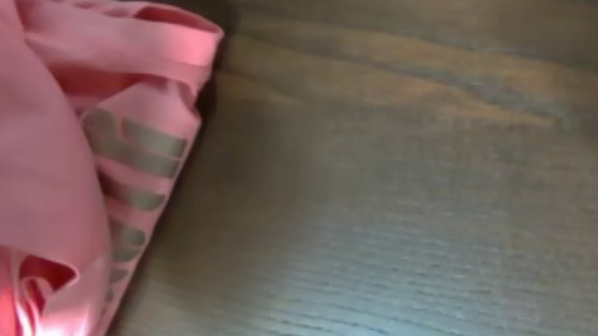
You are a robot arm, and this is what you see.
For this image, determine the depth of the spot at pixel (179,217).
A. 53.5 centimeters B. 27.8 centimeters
B
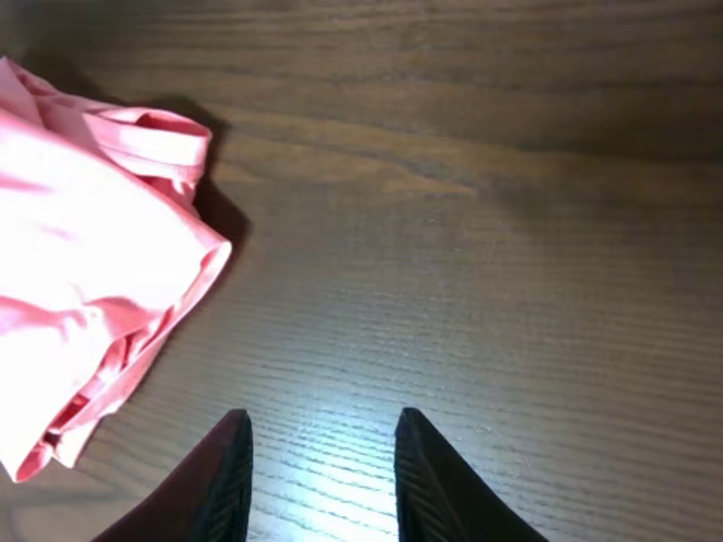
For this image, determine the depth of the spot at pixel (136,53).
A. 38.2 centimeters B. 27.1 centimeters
B
